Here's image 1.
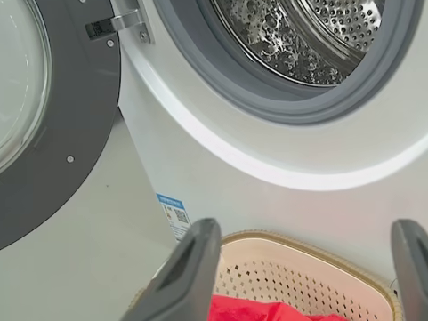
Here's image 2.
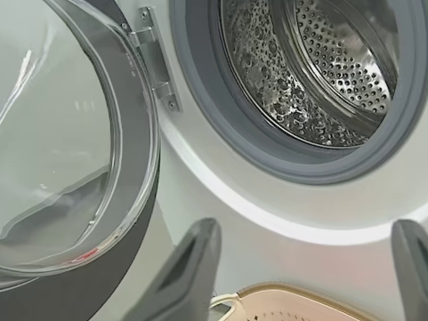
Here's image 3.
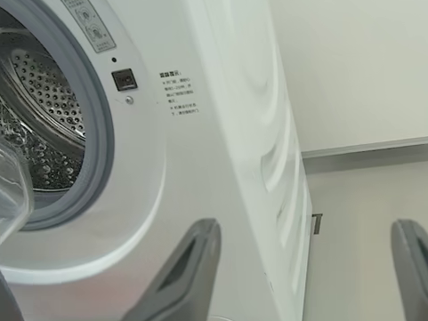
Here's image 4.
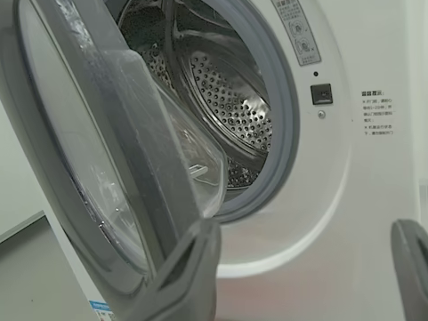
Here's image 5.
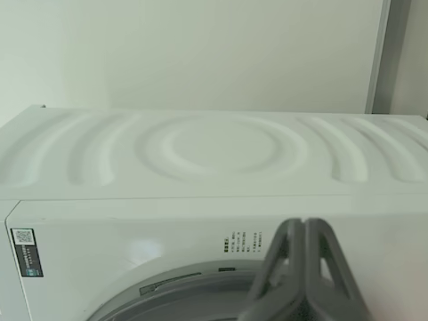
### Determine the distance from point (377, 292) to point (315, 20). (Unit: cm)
~74.1 centimeters.

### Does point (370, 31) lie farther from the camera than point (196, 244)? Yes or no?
Yes.

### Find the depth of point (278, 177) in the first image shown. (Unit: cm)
~55.3 centimeters.

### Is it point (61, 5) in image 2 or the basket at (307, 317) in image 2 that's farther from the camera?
The basket at (307, 317) in image 2.

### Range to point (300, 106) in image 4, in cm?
~49.9 centimeters.

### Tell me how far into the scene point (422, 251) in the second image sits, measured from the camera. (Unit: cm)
~9.5 centimeters.

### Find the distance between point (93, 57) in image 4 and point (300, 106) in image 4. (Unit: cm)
~28.2 centimeters.

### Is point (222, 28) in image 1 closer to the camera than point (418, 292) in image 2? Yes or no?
No.

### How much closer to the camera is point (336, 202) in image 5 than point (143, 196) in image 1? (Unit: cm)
60.7 centimeters.

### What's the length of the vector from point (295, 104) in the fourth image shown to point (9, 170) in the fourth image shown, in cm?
~107.3 centimeters.

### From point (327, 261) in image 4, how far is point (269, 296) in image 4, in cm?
~11.5 centimeters.

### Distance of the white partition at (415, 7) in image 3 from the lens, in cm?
~96.7 centimeters.

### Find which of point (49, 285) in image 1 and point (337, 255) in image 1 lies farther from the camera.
Point (49, 285) in image 1.

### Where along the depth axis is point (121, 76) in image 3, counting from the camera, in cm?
~50.9 centimeters.

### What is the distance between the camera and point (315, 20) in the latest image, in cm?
~108.3 centimeters.

